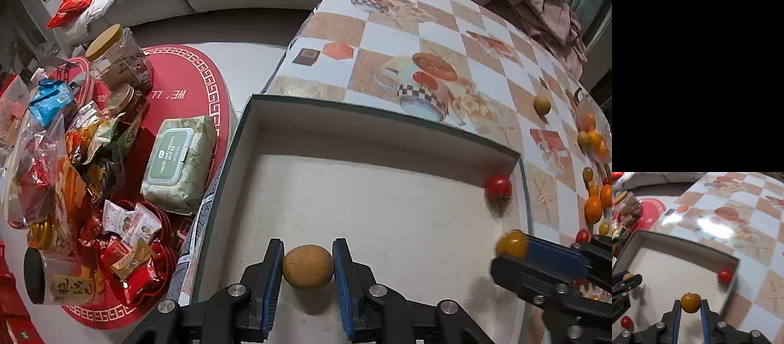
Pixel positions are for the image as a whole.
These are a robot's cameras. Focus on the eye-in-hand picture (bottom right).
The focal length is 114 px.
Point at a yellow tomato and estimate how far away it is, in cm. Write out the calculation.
Position in the image: (690, 303)
Edges: (689, 313), (691, 292)
Size in the image = sqrt((691 - 689)^2 + (313 - 292)^2) = 21 px
Actual size ≈ 2.2 cm
Distance = focal length * actual size / size in the image = 114 * 2.2 / 21 = 11.9 cm
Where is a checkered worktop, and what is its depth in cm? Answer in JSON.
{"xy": [758, 226], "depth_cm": 17.9}
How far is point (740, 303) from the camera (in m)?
0.15
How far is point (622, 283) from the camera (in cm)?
13.8
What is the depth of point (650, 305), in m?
0.18
